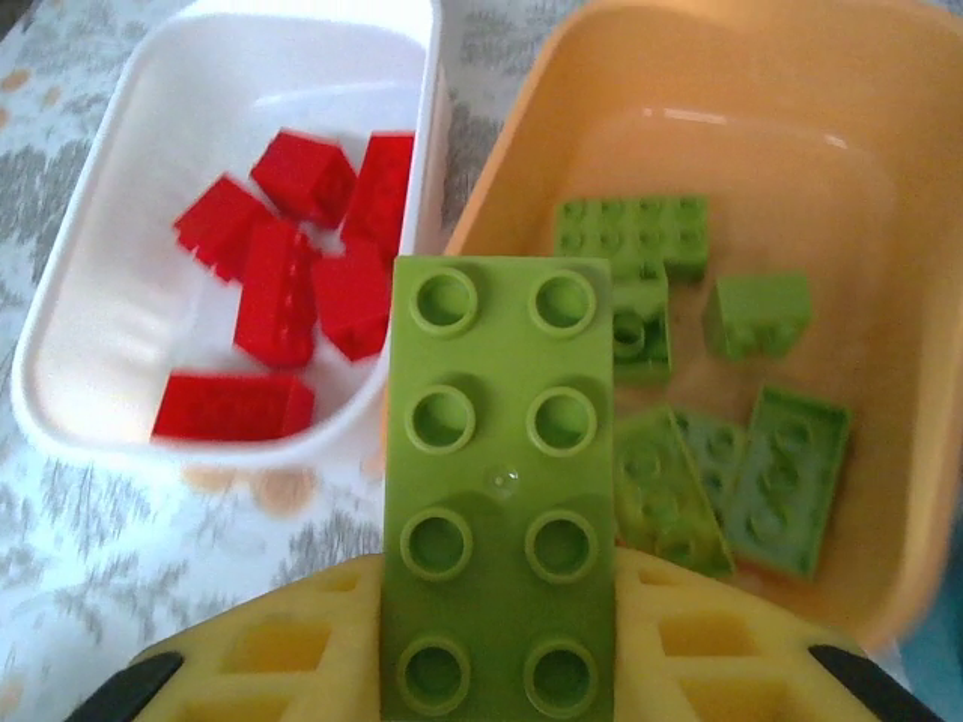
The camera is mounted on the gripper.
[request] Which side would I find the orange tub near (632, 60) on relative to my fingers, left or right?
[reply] Right.
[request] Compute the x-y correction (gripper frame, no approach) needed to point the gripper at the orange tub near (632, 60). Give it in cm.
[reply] Right 7 centimeters; up 8 centimeters.
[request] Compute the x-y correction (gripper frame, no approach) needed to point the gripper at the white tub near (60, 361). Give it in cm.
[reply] Left 18 centimeters; down 3 centimeters.
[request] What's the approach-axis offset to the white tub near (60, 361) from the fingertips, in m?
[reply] 0.15 meters.
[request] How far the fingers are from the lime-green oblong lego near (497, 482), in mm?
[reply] 22 millimeters.
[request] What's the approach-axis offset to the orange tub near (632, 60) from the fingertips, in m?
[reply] 0.23 meters.
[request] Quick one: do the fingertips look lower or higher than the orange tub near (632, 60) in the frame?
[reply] Lower.
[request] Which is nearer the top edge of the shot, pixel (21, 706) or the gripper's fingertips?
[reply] The gripper's fingertips.
